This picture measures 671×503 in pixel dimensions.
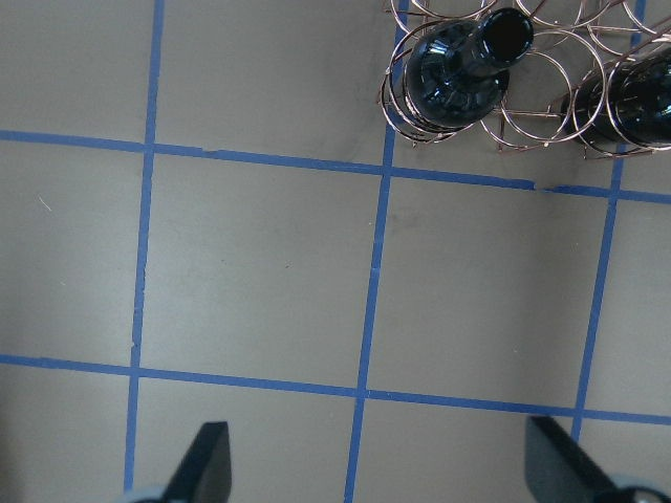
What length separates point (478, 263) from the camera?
1.672 feet

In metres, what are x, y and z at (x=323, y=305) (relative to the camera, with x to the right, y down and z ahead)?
(-0.019, 0.061, 0.514)

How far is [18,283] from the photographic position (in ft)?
1.675

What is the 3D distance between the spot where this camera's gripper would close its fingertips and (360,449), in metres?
0.406

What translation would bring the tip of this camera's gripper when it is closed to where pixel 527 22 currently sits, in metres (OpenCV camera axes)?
(0.081, -0.172, 0.080)

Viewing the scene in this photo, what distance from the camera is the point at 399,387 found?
524 millimetres

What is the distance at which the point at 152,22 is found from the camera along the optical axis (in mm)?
482

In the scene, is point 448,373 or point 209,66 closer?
point 209,66

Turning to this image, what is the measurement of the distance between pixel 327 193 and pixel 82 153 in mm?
255

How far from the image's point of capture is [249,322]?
20.31 inches

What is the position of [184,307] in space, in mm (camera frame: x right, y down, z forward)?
(-167, 63, 514)

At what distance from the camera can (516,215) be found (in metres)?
0.504

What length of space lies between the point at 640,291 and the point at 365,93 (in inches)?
14.06

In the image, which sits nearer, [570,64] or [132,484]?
[570,64]

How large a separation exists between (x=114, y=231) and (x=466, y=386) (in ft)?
1.337

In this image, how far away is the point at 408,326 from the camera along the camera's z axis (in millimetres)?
517

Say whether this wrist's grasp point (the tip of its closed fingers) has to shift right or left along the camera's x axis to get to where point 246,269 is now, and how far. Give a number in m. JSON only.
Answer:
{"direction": "left", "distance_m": 0.111}

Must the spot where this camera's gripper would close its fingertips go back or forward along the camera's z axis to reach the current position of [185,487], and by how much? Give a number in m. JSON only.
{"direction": "back", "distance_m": 0.050}

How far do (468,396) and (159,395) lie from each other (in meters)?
0.334

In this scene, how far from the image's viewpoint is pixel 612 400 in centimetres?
52.6

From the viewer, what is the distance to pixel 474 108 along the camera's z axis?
12.92 inches

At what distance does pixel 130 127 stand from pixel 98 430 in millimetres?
329

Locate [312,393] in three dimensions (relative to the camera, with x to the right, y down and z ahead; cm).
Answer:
(-3.1, 15.7, 52.5)

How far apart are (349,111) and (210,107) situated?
14.1 centimetres
